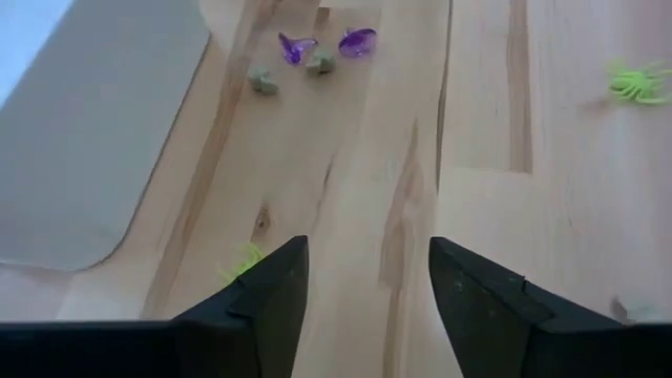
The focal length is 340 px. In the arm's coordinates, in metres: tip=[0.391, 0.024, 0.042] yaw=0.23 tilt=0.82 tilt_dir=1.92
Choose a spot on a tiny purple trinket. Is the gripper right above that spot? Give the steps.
Tiny purple trinket: at (358, 42)
Where the gripper would land: (375, 282)
Gap right in the picture ≈ -0.003 m
Gap up in the picture ≈ 0.144 m
Picture right, in the arm's axes = (cos(yaw), sin(yaw)) = (cos(0.23), sin(0.23)) = (0.974, 0.228)
Picture up, in the arm's axes = (-sin(yaw), cos(yaw)) = (-0.228, 0.974)
Move = gap right × picture right + gap up × picture up = -0.003 × (0.974, 0.228) + 0.144 × (-0.228, 0.974) = (-0.036, 0.140) m
Goal = tip + move = (0.391, 0.024) + (-0.036, 0.140) = (0.355, 0.164) m
Length of the move = √((-0.036)² + 0.140²) = 0.145 m
Lined up (within 0.02 m)? 0.145 ≥ 0.02, so no
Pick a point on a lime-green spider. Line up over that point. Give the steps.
Lime-green spider: at (635, 85)
Where the gripper would land: (375, 282)
Gap right in the picture ≈ 0.137 m
Gap up in the picture ≈ 0.094 m
Picture right, in the arm's axes = (cos(yaw), sin(yaw)) = (cos(0.23), sin(0.23)) = (0.974, 0.228)
Picture up, in the arm's axes = (-sin(yaw), cos(yaw)) = (-0.228, 0.974)
Move = gap right × picture right + gap up × picture up = 0.137 × (0.974, 0.228) + 0.094 × (-0.228, 0.974) = (0.112, 0.123) m
Goal = tip + move = (0.391, 0.024) + (0.112, 0.123) = (0.503, 0.147) m
Length of the move = √(0.112² + 0.123²) = 0.166 m
Lined up already (within 0.02 m)? 0.166 ≥ 0.02, so no
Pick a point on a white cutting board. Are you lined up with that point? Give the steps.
White cutting board: at (101, 56)
Where the gripper would land: (375, 282)
Gap right in the picture ≈ -0.112 m
Gap up in the picture ≈ 0.086 m
Picture right, in the arm's axes = (cos(yaw), sin(yaw)) = (cos(0.23), sin(0.23)) = (0.974, 0.228)
Picture up, in the arm's axes = (-sin(yaw), cos(yaw)) = (-0.228, 0.974)
Move = gap right × picture right + gap up × picture up = -0.112 × (0.974, 0.228) + 0.086 × (-0.228, 0.974) = (-0.129, 0.058) m
Goal = tip + move = (0.391, 0.024) + (-0.129, 0.058) = (0.262, 0.082) m
Length of the move = √((-0.129)² + 0.058²) = 0.141 m
Lined up (within 0.02 m)? 0.141 ≥ 0.02, so no
